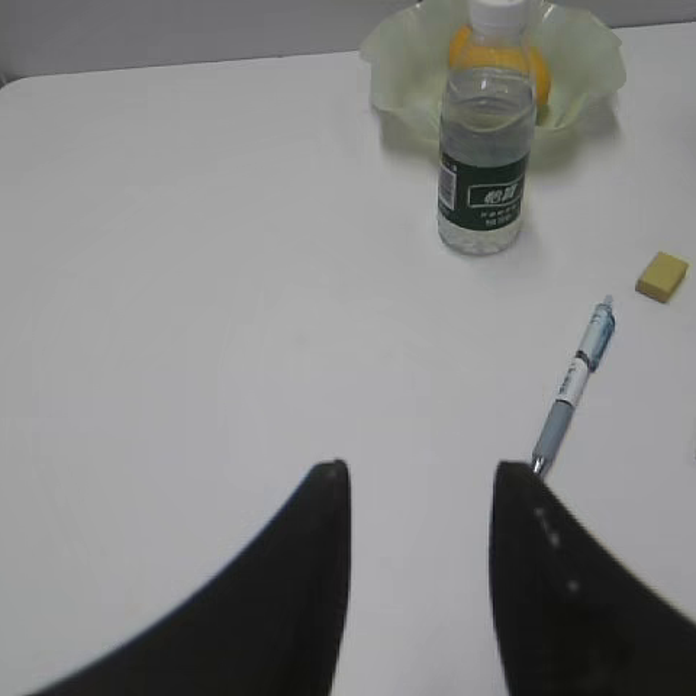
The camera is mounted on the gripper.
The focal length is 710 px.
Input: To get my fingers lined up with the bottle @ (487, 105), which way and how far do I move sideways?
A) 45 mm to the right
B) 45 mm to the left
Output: A
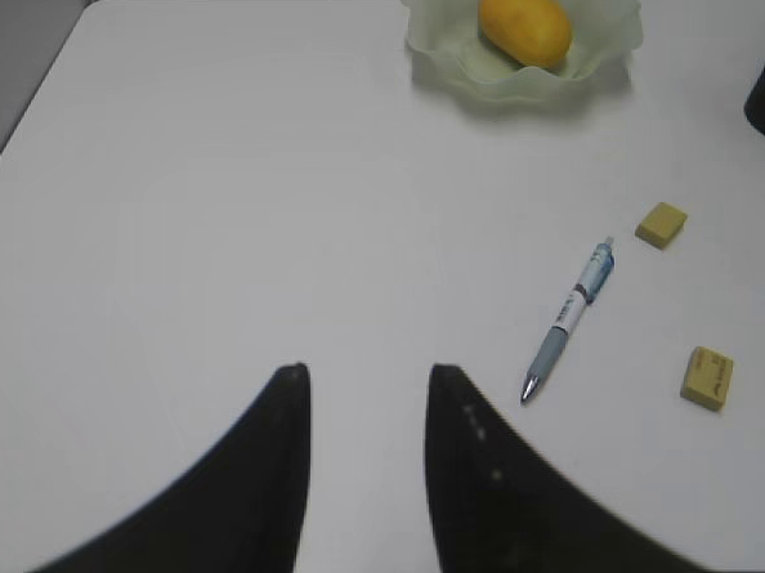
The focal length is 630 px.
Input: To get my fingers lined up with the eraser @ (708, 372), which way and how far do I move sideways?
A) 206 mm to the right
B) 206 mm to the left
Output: A
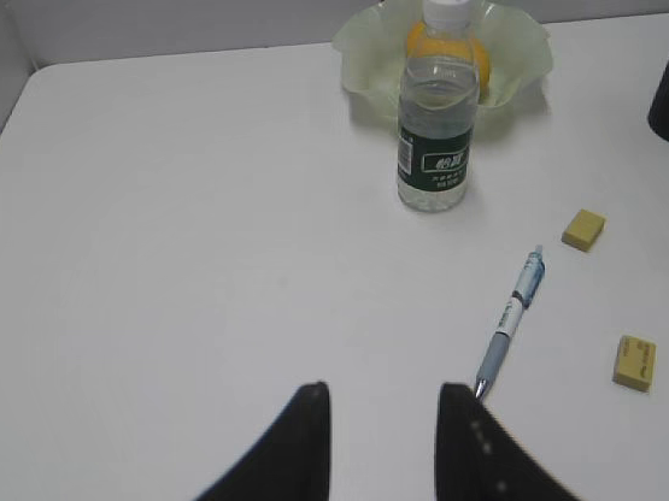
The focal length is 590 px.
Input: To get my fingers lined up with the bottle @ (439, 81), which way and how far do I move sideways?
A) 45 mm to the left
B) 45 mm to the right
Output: B
